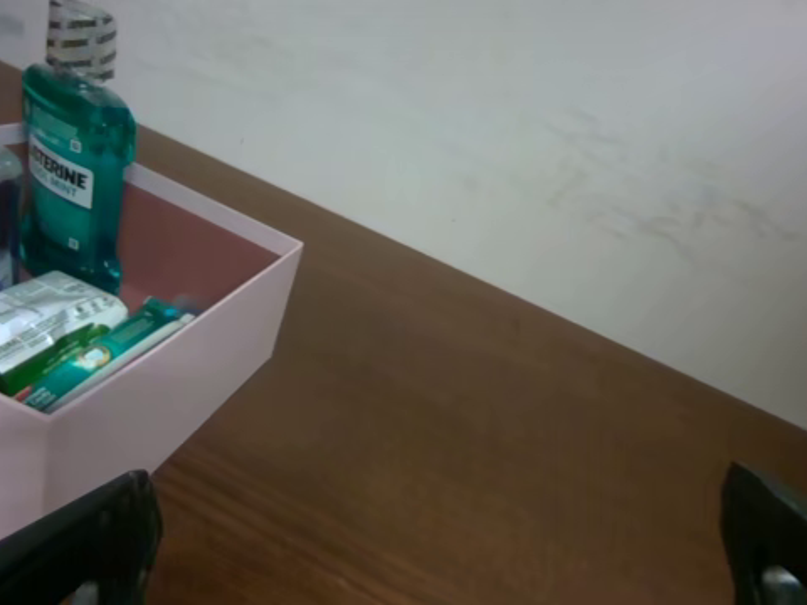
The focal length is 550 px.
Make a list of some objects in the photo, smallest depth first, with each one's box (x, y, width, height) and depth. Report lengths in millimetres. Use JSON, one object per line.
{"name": "green mouthwash bottle", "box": [22, 0, 114, 294], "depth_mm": 299}
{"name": "green and white package", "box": [15, 297, 178, 116], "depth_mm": 337}

